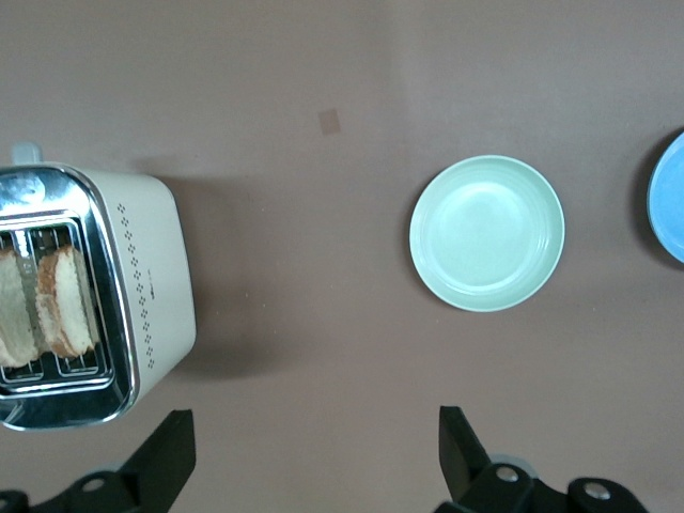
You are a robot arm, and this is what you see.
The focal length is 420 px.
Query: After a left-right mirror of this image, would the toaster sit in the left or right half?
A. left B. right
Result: B. right
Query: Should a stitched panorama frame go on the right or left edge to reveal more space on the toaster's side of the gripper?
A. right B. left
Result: B. left
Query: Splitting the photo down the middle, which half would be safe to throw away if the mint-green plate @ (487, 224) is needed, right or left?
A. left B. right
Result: A. left
